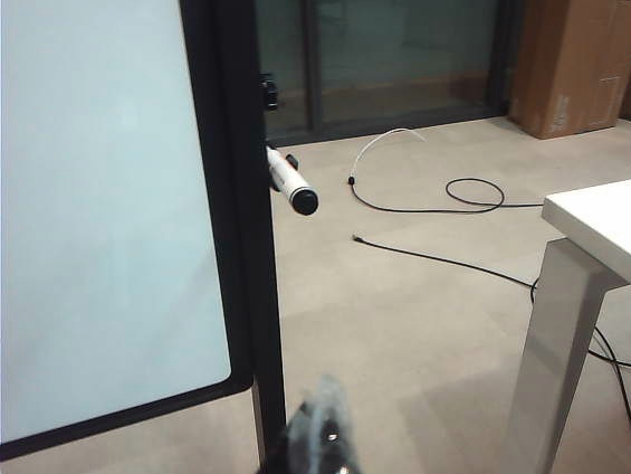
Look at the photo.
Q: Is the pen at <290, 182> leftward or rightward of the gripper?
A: Left.
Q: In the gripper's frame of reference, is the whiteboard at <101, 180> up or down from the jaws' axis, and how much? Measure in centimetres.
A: Down by 5.2 cm.
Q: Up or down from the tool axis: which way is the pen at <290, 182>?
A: Down.
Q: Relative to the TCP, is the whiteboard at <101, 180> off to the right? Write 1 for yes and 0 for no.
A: 0
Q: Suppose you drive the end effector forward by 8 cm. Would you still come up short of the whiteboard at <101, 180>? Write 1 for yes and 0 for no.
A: 1
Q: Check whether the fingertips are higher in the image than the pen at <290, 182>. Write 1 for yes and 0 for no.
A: 0.
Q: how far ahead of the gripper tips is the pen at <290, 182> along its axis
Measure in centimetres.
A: Approximately 19.1 cm.
